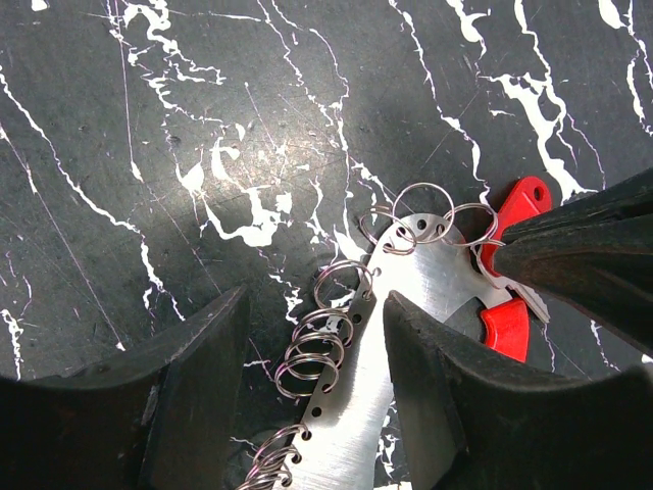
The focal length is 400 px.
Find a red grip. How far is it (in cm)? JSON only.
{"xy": [506, 322], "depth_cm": 17.1}
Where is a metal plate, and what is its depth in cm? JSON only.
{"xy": [436, 278], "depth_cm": 16.4}
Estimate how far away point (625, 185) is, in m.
0.113
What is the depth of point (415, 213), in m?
0.163
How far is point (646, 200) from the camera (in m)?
0.105
